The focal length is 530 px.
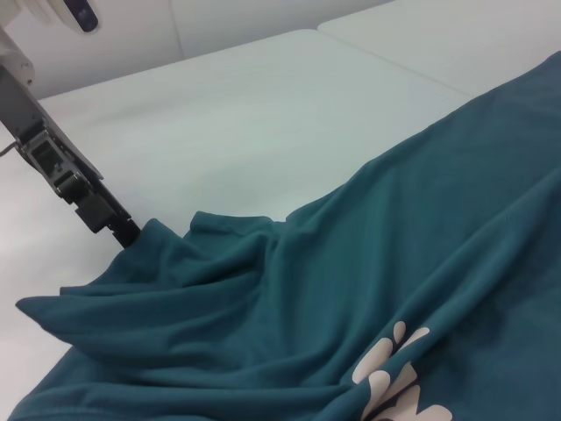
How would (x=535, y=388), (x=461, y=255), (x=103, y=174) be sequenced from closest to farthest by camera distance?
(x=535, y=388) → (x=461, y=255) → (x=103, y=174)

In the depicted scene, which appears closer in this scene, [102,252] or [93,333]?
[93,333]

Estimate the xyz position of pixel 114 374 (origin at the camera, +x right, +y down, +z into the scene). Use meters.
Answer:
(-0.101, 0.096, 0.317)

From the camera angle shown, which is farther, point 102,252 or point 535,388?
point 102,252

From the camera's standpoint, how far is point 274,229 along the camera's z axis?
1.375 feet

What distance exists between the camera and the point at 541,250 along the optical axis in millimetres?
362

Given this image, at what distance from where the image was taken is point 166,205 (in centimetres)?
48.0

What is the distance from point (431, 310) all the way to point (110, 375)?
194mm

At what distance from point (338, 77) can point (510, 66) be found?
0.202 metres

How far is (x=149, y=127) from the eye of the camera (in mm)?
622

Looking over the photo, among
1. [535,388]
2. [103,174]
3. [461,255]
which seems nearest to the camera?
[535,388]

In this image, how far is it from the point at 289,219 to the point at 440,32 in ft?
1.563

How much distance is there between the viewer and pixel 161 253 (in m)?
0.390

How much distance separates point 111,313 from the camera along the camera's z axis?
33.2 centimetres

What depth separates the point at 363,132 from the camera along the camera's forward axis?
0.548 meters

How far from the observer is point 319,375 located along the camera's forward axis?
0.997ft

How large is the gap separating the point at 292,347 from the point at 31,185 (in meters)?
0.354

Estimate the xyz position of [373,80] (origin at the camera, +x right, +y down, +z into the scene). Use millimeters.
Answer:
(108, -161, 653)

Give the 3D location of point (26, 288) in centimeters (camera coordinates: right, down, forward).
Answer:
(-19.7, 5.9, 40.9)

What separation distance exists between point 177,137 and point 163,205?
135 millimetres

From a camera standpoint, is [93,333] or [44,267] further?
[44,267]

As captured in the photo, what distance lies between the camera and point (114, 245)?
441 mm

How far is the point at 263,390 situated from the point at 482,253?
166mm
